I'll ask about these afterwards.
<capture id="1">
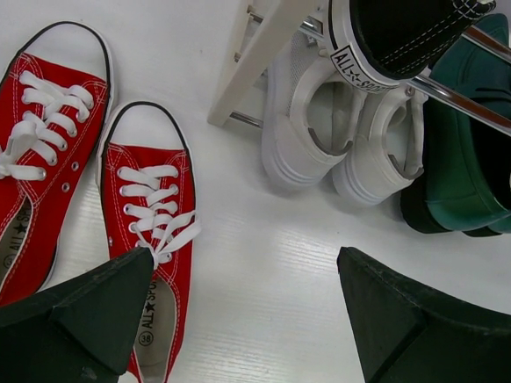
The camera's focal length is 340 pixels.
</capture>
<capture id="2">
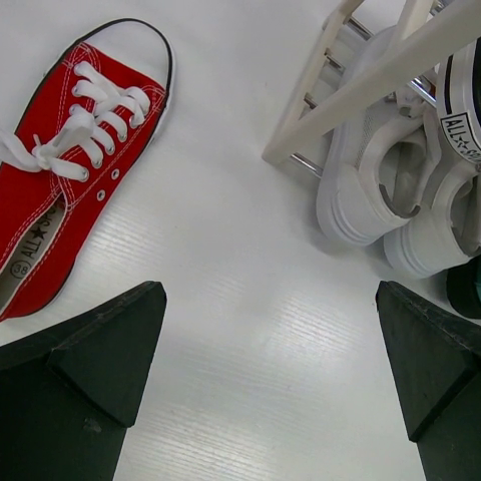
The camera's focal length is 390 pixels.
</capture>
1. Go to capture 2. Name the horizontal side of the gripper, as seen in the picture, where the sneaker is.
right
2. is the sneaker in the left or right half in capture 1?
left
